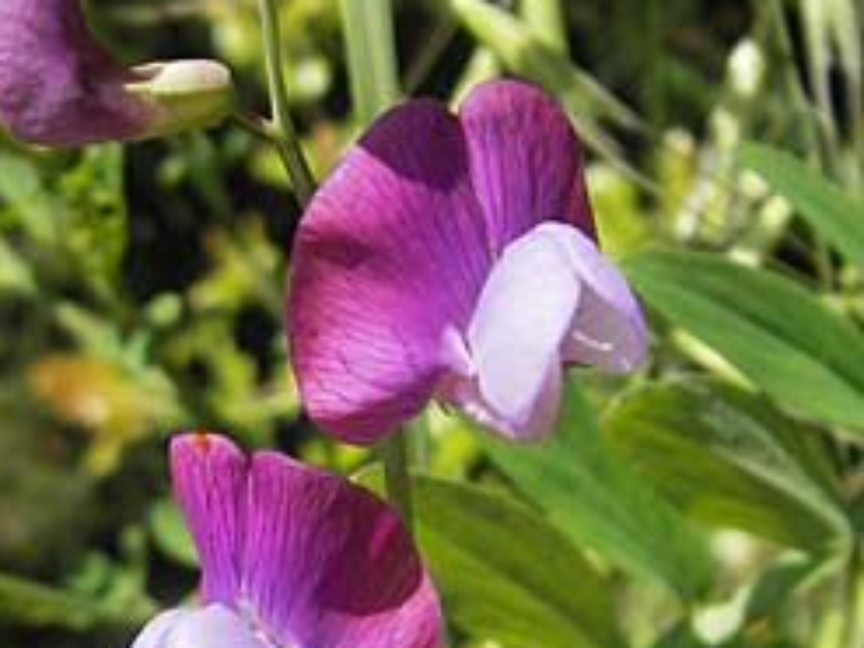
[request] From where the camera sits, does point x=648, y=411 lie nearer than point x=348, y=345?
[reply] No.
[request] From where the camera sits, does point x=85, y=96 lie nearer than point x=816, y=488?
[reply] Yes.
[request] how far is point x=648, y=411 from the purple petal with veins at x=456, y=271 in real life
[reply] 2.2 in.
[request] What is the depth value of the purple petal with veins at x=456, y=271?
[reply] 10.5 in.
[request] What is the direct line distance between point x=348, y=345 and point x=85, y=96?
[reply] 1.1 in.
